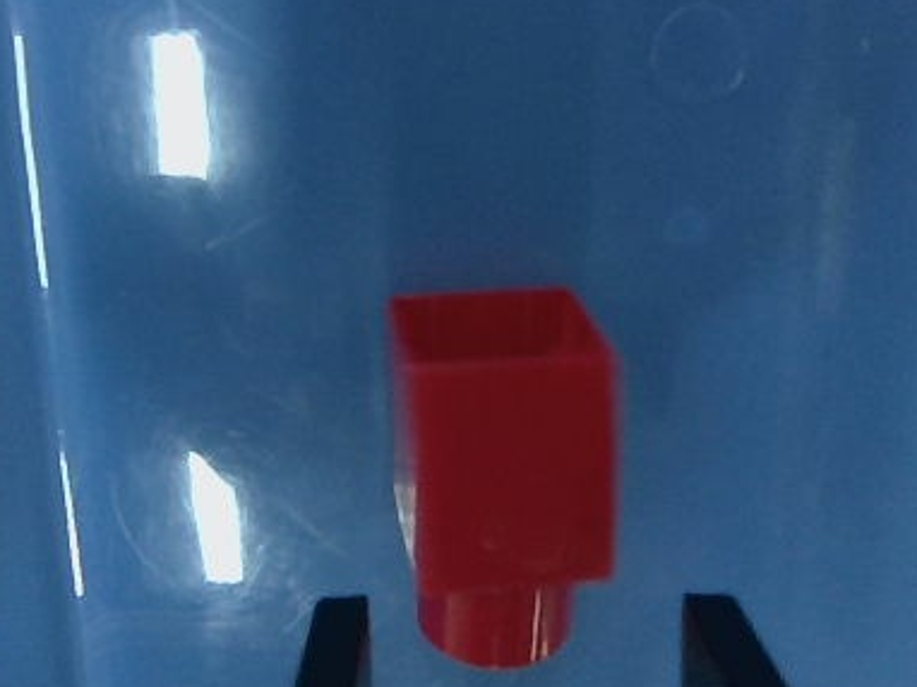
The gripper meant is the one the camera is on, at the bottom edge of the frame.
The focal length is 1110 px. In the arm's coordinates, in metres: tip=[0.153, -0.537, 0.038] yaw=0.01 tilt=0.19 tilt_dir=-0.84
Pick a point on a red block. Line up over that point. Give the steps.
Red block: pixel (498, 474)
Where the gripper would land: (480, 526)
Gap right in the picture ≈ -0.003 m
Gap up in the picture ≈ 0.026 m
Picture right, in the arm's axes = (cos(yaw), sin(yaw)) = (cos(0.01), sin(0.01)) = (1.000, 0.010)
Picture up, in the arm's axes = (-sin(yaw), cos(yaw)) = (-0.010, 1.000)
Move = gap right · picture right + gap up · picture up = -0.003 · (1.000, 0.010) + 0.026 · (-0.010, 1.000) = (-0.003, 0.026) m
New position = tip + move = (0.153, -0.537) + (-0.003, 0.026) = (0.150, -0.511) m
Length of the move = √((-0.003)² + 0.026²) = 0.026 m
Lined up before moving (within 0.02 m)? 0.026 ≥ 0.02, so no
